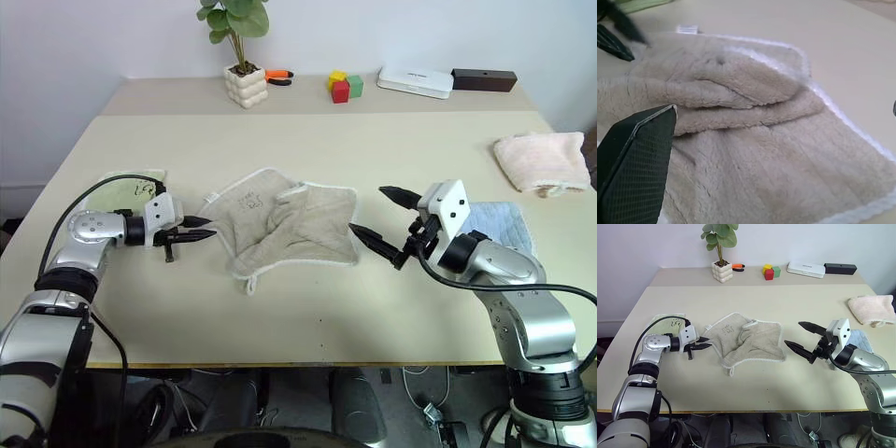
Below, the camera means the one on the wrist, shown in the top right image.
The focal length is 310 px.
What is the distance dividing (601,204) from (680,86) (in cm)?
17.1

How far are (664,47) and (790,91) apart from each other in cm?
17.7

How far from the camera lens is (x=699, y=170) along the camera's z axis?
0.22 m

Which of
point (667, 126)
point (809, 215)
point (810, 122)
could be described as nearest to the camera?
point (667, 126)

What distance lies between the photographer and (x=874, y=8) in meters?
0.50

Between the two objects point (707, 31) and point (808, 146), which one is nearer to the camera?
point (808, 146)

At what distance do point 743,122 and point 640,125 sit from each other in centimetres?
17.5

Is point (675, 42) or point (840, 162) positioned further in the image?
point (675, 42)

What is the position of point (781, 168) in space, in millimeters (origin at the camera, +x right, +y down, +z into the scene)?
(25, 41, 228)

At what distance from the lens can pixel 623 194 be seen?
0.216 ft

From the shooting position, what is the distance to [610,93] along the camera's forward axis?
213 mm

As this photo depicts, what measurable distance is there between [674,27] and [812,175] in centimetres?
27.2

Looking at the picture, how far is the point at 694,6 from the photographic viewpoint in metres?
0.46

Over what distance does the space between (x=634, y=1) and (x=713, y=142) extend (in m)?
0.29

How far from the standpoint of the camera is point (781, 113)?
0.26 metres

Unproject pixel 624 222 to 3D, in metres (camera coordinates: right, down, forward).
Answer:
(-0.025, 0.023, 0.066)

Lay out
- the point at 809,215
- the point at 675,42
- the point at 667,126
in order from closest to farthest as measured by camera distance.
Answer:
1. the point at 667,126
2. the point at 809,215
3. the point at 675,42

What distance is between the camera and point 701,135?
24.3 centimetres

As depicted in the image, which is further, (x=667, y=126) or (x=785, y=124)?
(x=785, y=124)

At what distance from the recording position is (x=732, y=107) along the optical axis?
246mm

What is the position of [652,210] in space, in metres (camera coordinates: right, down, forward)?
(-0.024, 0.025, 0.081)

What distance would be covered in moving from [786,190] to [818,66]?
17.2 centimetres

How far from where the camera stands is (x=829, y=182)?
0.729ft
